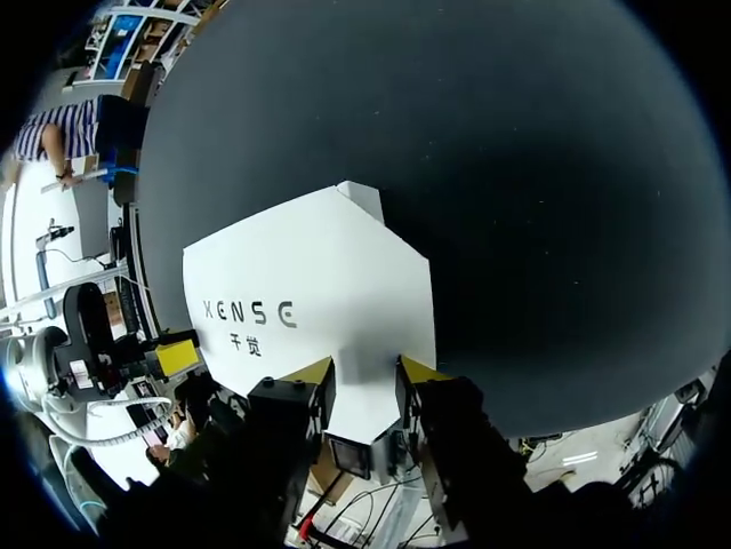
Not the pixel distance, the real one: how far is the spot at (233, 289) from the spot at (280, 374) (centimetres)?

6.9

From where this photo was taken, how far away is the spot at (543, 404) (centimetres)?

11.4

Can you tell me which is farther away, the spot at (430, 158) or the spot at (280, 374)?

spot at (280, 374)

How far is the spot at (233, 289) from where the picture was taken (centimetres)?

15.5

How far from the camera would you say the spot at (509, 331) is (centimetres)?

11.9

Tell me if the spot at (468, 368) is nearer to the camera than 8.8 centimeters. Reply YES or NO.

NO

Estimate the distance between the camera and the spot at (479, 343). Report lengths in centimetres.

12.8

